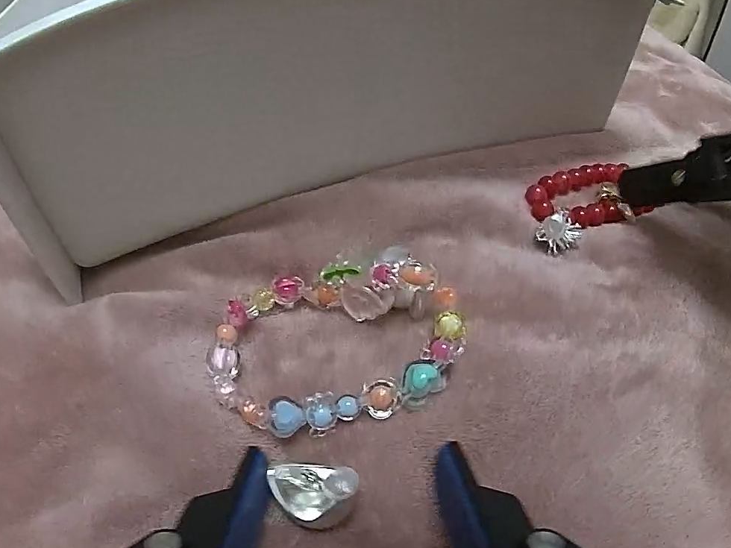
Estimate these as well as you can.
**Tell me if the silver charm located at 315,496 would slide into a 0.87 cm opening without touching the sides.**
nope

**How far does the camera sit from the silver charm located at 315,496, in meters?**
Estimated at 0.111 m.

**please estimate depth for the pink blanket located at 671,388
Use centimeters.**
I'd estimate 12.4 cm.

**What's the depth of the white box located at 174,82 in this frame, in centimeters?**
Depth: 11.0 cm.

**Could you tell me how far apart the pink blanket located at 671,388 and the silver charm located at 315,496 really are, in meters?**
It's about 0.119 m.

